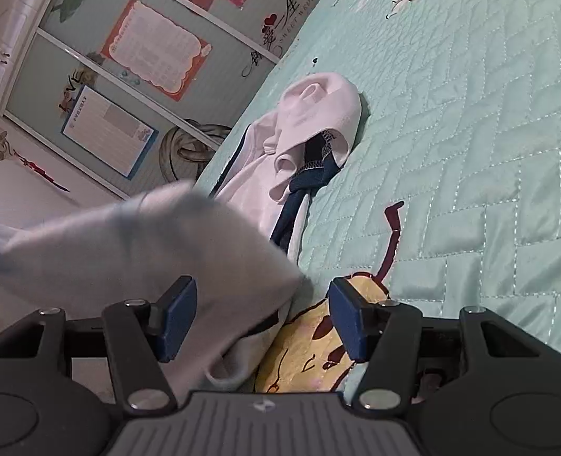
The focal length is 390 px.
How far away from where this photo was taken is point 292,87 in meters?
0.36

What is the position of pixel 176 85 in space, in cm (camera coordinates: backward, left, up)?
(-228.0, 64.7, 88.4)

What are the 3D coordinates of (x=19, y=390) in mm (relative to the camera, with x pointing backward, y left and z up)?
(-53, 44, -29)

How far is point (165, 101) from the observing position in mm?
2327

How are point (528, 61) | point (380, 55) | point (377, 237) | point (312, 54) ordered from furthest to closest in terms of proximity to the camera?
point (312, 54), point (380, 55), point (377, 237), point (528, 61)

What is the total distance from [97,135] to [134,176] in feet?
1.27

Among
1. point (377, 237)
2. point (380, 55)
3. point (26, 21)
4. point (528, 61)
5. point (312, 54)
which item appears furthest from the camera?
point (26, 21)

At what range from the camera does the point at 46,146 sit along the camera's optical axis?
7.971 ft

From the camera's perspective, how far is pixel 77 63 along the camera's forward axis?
7.114 feet

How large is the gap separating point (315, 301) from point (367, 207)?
0.05 meters

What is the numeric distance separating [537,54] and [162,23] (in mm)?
2427

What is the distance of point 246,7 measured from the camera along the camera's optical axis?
2.03 meters

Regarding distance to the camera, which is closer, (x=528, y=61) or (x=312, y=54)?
(x=528, y=61)

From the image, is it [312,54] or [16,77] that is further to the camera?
[16,77]

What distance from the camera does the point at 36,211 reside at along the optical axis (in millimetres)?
1995

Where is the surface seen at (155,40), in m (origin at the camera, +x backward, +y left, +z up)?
(-2.136, 0.771, 1.140)

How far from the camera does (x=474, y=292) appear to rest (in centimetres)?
10.4

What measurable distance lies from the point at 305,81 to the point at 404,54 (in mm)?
112

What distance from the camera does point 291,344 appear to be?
0.19 metres

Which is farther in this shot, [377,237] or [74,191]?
[74,191]

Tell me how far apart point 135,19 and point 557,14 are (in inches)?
98.44

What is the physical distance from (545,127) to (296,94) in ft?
0.92

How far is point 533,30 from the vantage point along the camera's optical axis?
0.413ft
